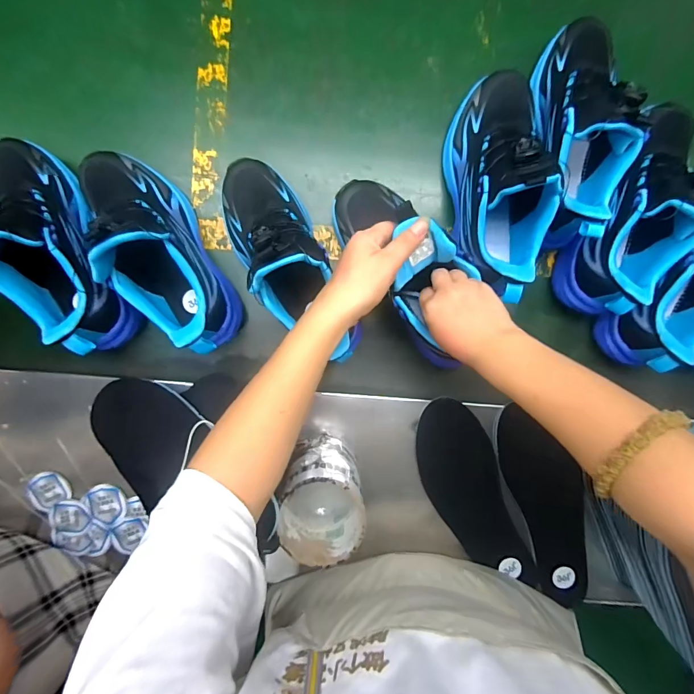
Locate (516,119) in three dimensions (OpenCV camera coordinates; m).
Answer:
(0.175, -0.235, 0.406)

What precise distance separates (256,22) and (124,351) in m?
0.413

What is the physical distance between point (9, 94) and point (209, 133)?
227 mm

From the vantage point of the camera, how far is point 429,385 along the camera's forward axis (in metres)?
0.487

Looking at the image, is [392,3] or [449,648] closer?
[449,648]

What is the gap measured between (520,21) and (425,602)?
0.606 metres

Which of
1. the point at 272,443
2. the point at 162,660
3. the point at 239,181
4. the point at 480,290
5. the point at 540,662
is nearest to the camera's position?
the point at 162,660

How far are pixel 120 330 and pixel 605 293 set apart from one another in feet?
1.702

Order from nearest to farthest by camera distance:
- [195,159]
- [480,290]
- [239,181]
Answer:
[480,290]
[239,181]
[195,159]

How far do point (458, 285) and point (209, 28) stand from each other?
0.413 meters

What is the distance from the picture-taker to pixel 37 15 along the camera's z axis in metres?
0.449

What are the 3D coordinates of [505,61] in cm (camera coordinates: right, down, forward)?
(18.6, -33.4, 46.1)

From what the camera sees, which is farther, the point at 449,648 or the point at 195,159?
the point at 195,159

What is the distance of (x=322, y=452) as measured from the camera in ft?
1.319

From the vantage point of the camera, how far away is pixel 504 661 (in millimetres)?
221

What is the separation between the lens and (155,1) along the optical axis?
0.450 metres

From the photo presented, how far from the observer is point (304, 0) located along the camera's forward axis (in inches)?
17.92

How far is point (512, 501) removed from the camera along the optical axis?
18.53 inches

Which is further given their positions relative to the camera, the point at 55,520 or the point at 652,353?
the point at 55,520

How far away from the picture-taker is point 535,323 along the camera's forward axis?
497 mm

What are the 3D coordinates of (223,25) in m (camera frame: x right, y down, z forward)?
(-0.142, -0.368, 0.451)

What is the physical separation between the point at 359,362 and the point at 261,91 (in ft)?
1.101

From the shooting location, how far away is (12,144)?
1.350 ft
